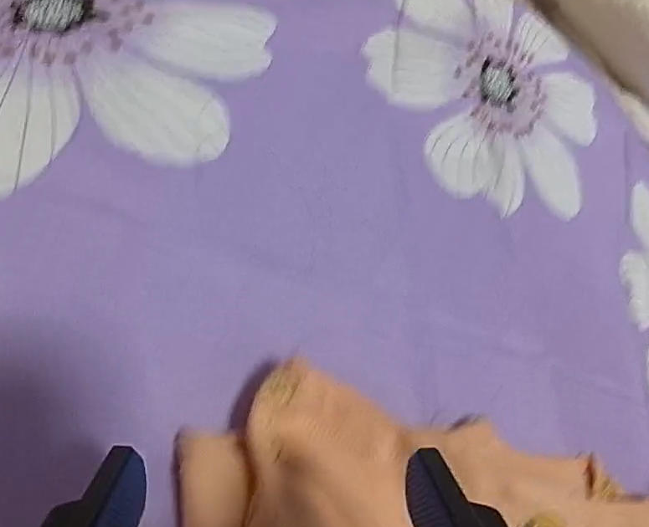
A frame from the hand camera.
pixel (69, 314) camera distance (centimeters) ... 15.4
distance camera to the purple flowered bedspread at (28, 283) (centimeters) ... 15.1
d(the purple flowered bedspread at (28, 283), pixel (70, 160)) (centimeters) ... 5.7
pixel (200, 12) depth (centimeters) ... 27.6
